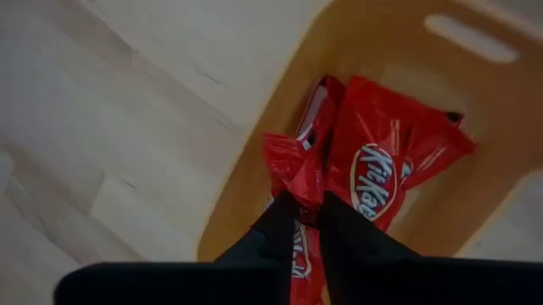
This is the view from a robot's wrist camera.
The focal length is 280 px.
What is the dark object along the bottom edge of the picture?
It is the gripper, reaching into the view.
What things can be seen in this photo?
Red candy packets in a yellowish-orange bin, a dark gripper, and a pale wood-look surface.
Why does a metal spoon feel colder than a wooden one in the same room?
Metal conducts heat away from your hand faster than wood does.
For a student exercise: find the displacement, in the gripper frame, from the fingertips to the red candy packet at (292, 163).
Roughly 0.4 centimeters to the left, 1.5 centimeters up and 0.3 centimeters forward.
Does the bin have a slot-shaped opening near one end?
Yes, it does.
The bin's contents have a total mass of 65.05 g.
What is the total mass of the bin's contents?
65.05 g
